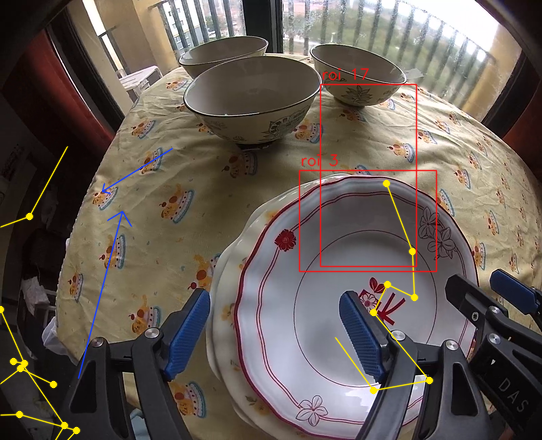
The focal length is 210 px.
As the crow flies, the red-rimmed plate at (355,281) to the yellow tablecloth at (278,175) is 12 centimeters.
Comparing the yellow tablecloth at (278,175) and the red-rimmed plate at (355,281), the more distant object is the yellow tablecloth.
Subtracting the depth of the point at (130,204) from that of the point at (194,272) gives -3 centimeters.
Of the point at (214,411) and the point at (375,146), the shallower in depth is the point at (214,411).
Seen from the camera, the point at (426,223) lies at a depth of 12 centimeters.
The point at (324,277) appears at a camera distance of 13 centimeters.
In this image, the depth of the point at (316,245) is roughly 13 centimeters.
